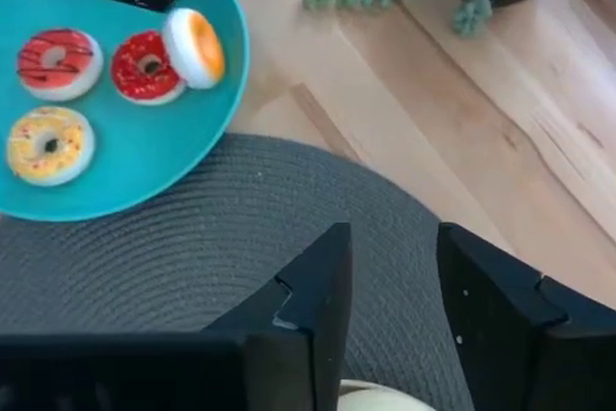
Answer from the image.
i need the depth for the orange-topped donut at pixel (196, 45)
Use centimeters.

25.0 cm.

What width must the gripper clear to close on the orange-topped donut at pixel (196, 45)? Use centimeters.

3.3 cm.

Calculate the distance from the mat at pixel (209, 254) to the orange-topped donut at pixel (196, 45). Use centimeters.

12.5 cm.

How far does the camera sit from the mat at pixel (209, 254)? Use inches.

10.1 in.

